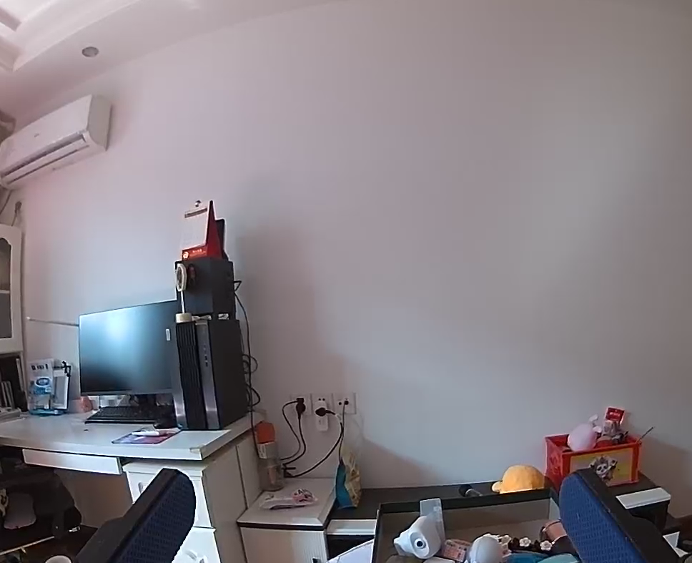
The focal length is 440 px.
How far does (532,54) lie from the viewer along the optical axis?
1.684 m

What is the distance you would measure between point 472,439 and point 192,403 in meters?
1.033

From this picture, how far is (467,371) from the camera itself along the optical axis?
1577 millimetres

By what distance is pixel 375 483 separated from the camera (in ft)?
5.183

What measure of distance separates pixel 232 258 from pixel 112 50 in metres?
1.432

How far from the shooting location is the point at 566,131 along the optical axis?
5.334ft

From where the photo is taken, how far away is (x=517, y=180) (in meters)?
1.635

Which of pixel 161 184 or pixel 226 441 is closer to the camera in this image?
pixel 226 441

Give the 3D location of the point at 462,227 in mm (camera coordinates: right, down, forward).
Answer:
(441, -215, 1646)

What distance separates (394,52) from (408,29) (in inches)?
6.06

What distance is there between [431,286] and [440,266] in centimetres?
8.4

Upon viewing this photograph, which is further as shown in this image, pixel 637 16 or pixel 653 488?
pixel 637 16

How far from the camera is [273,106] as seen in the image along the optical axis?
183.9 centimetres

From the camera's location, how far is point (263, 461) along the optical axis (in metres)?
1.527

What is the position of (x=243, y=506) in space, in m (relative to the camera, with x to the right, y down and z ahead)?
(-0.364, 0.756, 1.339)

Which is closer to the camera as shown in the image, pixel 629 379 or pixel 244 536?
pixel 244 536

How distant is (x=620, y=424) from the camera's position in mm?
1407

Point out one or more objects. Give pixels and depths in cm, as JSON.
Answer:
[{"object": "white camera-like toy", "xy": [417, 534], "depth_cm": 48.0}, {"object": "white desk", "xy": [104, 438], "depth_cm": 131.5}]
